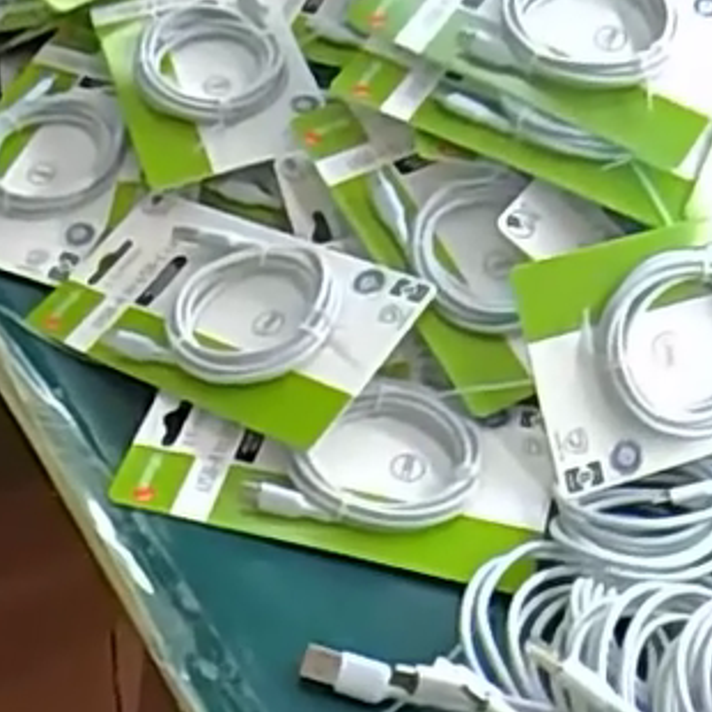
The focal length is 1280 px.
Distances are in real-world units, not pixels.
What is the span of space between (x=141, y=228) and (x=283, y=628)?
0.795 feet

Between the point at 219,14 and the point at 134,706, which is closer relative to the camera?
the point at 219,14

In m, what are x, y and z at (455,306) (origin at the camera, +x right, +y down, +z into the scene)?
(0.045, -0.022, 0.572)

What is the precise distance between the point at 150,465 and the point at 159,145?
0.622ft

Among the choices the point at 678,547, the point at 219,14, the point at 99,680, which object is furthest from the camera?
the point at 99,680

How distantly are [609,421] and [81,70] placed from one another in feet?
1.235

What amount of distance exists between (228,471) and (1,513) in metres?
0.559

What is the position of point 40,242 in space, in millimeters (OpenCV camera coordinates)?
(-160, -58, 657)

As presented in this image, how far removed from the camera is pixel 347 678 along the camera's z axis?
464mm

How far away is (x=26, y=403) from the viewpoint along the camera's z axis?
59.0cm

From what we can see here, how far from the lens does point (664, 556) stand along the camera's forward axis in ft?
1.662

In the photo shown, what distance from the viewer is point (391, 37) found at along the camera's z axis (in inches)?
24.30

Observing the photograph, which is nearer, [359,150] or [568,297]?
[568,297]

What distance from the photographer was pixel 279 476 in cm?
53.9

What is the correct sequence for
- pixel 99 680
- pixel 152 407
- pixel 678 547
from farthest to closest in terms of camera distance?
pixel 99 680 > pixel 152 407 > pixel 678 547

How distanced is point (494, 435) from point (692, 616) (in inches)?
5.31

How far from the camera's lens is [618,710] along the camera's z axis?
42.3cm

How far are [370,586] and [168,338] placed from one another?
0.151m

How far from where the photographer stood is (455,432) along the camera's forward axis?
0.553 meters

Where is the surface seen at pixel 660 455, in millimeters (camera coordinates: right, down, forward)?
(129, 42, 540)

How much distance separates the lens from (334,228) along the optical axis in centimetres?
62.8

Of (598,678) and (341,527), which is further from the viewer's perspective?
(341,527)

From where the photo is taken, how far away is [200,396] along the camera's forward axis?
56.8 cm
